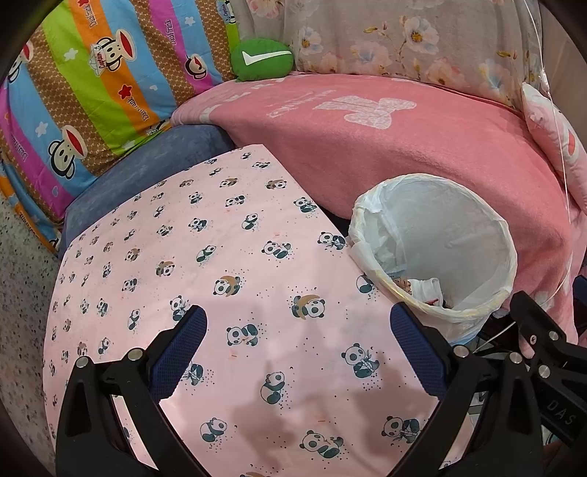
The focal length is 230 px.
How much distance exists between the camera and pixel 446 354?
0.197 ft

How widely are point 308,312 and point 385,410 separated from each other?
127mm

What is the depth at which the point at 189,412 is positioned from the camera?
0.520 ft

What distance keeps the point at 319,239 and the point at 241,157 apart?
11.97 inches

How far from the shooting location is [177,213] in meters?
0.369

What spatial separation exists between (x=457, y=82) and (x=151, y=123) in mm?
1351

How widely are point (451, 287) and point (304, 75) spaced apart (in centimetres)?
116.2

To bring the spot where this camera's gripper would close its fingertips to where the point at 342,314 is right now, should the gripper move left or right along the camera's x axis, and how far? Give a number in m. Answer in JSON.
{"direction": "right", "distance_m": 0.044}

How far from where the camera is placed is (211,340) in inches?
8.39

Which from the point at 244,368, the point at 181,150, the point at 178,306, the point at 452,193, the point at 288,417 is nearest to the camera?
the point at 288,417

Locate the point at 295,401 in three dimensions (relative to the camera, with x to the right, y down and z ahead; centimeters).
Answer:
(-0.3, 14.4, 16.5)

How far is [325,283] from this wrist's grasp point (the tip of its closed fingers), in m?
0.116

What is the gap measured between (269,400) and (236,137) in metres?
0.730

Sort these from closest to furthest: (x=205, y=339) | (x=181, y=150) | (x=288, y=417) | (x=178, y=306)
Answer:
(x=288, y=417)
(x=205, y=339)
(x=178, y=306)
(x=181, y=150)

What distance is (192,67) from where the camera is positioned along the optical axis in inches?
30.29

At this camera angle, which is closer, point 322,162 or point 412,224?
point 412,224

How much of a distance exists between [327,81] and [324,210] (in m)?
0.598

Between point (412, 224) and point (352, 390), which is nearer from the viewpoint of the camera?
point (352, 390)

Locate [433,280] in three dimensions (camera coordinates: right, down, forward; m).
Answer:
(0.253, 0.075, 0.368)

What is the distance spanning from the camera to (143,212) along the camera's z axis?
15.54 inches

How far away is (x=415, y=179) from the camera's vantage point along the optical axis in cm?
32.5

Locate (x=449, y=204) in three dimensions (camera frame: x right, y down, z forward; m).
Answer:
(0.260, -0.062, 0.325)

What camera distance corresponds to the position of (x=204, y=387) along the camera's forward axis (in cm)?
17.8

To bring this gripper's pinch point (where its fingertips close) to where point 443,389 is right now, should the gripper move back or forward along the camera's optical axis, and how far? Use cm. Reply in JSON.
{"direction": "back", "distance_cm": 7.9}

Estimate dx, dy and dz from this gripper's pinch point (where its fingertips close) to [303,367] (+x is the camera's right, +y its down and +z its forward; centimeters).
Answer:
(0.5, 8.3, 5.6)

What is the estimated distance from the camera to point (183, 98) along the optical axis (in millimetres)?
851
